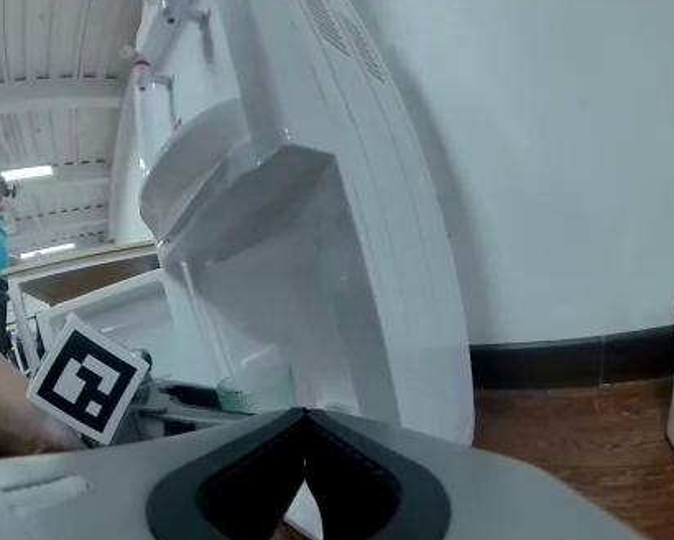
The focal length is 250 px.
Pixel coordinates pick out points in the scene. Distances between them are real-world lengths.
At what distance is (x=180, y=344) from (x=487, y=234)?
1.856ft

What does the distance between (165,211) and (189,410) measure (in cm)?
18.1

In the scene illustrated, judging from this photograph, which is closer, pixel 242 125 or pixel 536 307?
pixel 242 125

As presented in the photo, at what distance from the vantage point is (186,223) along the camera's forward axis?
0.680ft

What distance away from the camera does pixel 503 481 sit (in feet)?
0.15

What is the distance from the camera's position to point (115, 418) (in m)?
0.11

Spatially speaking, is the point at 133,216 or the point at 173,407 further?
the point at 133,216

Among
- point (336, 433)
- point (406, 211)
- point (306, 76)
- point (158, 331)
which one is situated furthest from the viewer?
point (158, 331)

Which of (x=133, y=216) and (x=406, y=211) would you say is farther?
(x=133, y=216)

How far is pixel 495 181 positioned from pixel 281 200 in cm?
42.3

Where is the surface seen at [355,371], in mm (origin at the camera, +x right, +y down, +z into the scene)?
(15, 75, 176)

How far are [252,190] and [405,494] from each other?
0.18 metres

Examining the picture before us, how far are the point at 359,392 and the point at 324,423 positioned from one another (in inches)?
4.03

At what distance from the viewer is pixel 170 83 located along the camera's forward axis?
0.27 metres

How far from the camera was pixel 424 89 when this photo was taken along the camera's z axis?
1.471 feet

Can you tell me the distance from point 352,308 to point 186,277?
277 mm

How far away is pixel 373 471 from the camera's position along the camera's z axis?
0.06 metres

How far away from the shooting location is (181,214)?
20.3 centimetres

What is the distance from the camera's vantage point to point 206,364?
1.065 ft

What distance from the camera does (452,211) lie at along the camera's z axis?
0.47 m

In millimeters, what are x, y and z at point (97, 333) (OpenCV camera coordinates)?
(-154, 38, 116)

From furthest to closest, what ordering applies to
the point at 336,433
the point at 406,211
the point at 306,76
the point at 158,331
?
1. the point at 158,331
2. the point at 406,211
3. the point at 306,76
4. the point at 336,433

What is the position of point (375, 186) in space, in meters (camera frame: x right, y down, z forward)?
(0.031, -0.066, 0.195)
